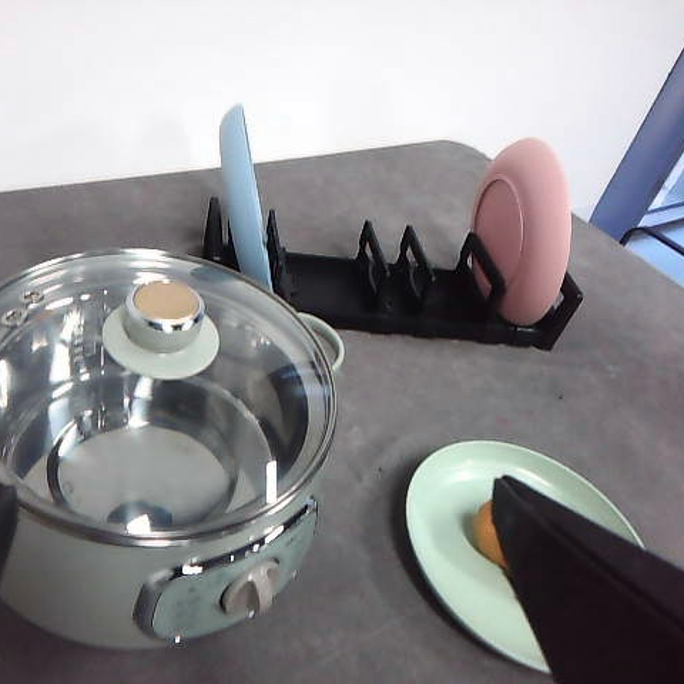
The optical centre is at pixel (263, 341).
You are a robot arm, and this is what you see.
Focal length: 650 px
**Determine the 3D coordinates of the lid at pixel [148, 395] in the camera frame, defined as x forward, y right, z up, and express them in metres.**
(0.517, -0.092, -0.043)

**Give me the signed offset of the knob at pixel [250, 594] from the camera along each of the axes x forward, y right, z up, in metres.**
(0.370, -0.008, -0.145)

